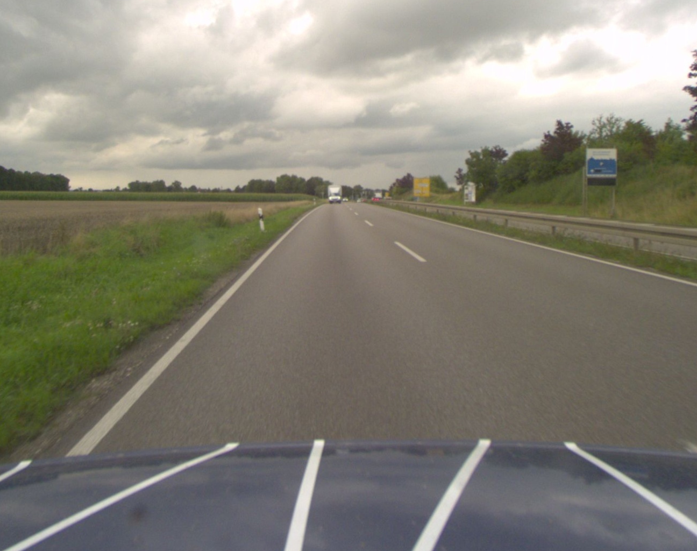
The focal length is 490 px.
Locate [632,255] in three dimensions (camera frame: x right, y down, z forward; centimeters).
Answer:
(657, -53, 1192)

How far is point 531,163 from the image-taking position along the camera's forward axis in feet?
231

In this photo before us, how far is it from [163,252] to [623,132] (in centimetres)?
6284

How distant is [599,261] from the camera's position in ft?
38.1

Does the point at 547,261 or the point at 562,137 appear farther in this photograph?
the point at 562,137

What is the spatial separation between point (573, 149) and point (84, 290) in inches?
2510

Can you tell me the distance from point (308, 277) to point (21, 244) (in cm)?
745

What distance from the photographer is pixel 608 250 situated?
1297cm

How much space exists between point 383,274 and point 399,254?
10.4ft

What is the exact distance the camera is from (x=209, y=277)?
926 cm

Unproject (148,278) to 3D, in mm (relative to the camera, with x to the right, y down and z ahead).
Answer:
(-4256, 45, 10235)

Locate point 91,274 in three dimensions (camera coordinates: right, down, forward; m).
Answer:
(-5.39, -0.05, 10.02)

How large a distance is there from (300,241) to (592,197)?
39.9 meters

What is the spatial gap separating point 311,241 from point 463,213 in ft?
33.2

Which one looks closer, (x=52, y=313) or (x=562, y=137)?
(x=52, y=313)

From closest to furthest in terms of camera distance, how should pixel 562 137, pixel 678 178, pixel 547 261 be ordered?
pixel 547 261 < pixel 678 178 < pixel 562 137

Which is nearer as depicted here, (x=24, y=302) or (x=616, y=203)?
(x=24, y=302)

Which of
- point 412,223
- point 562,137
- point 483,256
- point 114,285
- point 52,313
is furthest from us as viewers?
point 562,137

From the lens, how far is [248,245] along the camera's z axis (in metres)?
14.5

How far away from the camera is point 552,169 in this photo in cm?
6385

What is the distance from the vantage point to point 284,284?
890 cm

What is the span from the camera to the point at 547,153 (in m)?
63.7

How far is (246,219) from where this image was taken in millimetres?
28530
